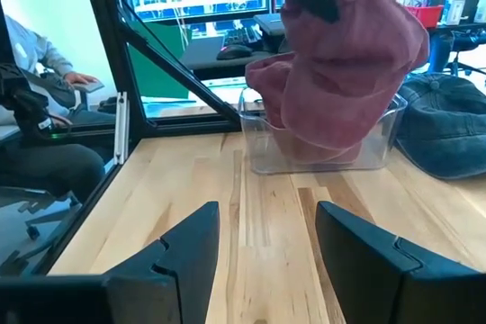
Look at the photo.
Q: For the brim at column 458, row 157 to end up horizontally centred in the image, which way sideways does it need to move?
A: left
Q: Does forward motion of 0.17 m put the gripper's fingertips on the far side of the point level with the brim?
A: no
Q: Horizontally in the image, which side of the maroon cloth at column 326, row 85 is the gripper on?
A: left
